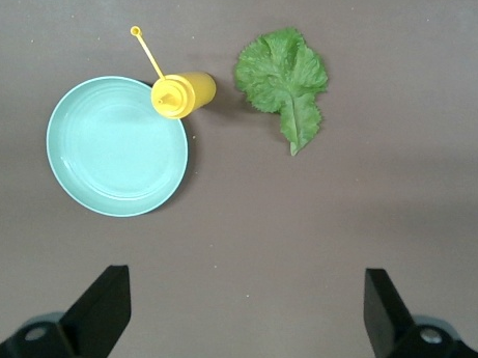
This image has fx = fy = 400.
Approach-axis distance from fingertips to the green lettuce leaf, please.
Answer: 0.393 m
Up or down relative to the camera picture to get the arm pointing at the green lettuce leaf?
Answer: up
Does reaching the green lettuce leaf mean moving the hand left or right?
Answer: right
